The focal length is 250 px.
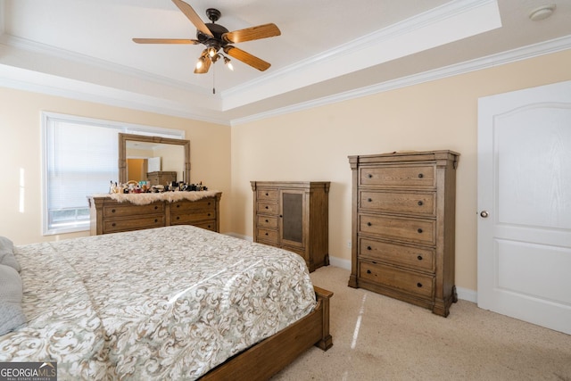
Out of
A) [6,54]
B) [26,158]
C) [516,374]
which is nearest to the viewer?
[516,374]

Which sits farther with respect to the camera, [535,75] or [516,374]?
[535,75]

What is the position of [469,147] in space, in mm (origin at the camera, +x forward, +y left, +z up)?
(2672, -1941, 451)

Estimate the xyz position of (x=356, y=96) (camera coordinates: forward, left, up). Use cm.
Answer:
(353, -99, 130)

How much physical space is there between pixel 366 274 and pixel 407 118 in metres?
1.95

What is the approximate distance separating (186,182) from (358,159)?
3167mm

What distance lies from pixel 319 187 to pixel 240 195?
7.23ft

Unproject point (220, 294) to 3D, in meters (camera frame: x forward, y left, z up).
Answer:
(1.37, 0.35, -0.56)

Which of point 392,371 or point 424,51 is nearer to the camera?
point 392,371

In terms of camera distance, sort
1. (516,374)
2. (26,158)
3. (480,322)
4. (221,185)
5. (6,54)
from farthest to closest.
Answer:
(221,185), (26,158), (6,54), (480,322), (516,374)

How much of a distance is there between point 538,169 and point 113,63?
491 centimetres

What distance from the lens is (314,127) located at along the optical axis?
4023mm

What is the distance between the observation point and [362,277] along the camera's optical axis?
2988 mm

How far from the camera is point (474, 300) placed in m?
2.65

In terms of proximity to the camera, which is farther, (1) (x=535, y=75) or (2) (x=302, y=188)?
(2) (x=302, y=188)

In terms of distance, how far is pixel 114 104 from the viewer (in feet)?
12.8

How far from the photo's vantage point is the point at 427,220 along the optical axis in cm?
252

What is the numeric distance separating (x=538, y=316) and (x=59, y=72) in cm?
565

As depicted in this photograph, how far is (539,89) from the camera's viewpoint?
7.43ft

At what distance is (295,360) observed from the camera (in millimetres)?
1816

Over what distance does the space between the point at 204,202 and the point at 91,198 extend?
1.57 meters

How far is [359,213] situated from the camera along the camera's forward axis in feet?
9.87

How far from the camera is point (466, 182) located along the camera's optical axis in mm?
2701
